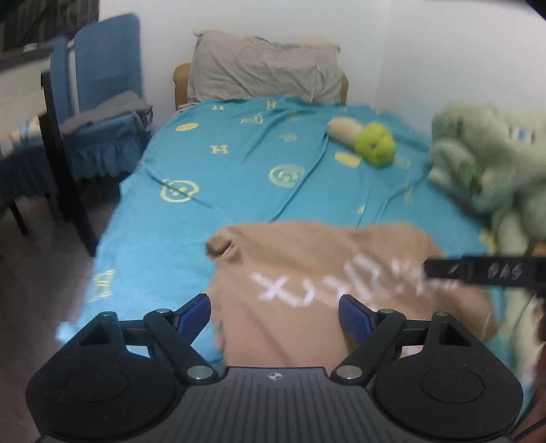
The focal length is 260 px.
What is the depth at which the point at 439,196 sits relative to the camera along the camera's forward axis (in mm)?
440

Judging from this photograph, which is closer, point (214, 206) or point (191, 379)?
point (191, 379)

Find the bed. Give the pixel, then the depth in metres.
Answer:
[239, 177], 0.416 metres

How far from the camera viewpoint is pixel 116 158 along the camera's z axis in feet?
2.715

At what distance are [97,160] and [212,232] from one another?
84.3cm

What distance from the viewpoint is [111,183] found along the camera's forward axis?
113.1 centimetres

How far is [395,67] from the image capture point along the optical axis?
101.8 cm

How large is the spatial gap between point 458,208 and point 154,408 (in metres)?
0.547

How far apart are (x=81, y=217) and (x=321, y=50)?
1.179 meters

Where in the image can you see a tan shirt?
(307, 266)

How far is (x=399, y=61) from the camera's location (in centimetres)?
97.1

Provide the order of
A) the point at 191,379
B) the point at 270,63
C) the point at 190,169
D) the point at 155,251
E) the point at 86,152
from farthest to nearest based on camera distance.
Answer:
1. the point at 270,63
2. the point at 86,152
3. the point at 190,169
4. the point at 155,251
5. the point at 191,379

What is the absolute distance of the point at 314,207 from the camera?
0.359 m

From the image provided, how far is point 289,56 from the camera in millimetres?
872

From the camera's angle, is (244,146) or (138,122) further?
(138,122)

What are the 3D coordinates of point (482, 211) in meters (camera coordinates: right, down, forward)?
(0.411, -0.053, 0.378)

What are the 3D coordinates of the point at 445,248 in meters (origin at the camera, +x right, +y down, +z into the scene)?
(0.250, 0.016, 0.312)

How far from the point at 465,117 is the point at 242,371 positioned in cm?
58.0

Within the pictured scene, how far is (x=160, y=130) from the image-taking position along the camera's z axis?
63.6 cm
